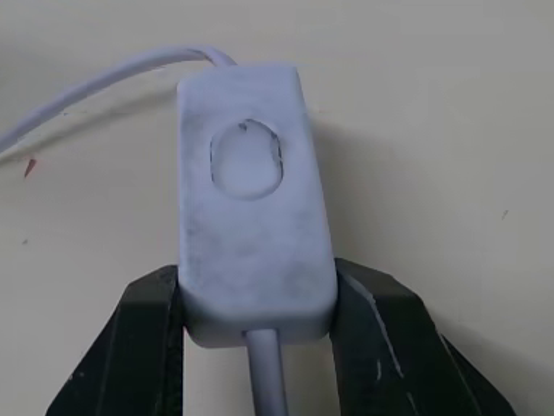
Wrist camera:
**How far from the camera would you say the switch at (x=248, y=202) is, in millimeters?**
96 millimeters

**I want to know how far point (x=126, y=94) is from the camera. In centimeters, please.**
16.5 centimeters

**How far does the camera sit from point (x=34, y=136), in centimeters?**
16.8 centimeters

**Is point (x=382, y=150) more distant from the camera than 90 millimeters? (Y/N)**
Y

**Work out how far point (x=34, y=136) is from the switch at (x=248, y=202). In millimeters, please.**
103 millimeters

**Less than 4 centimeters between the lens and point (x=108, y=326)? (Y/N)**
N

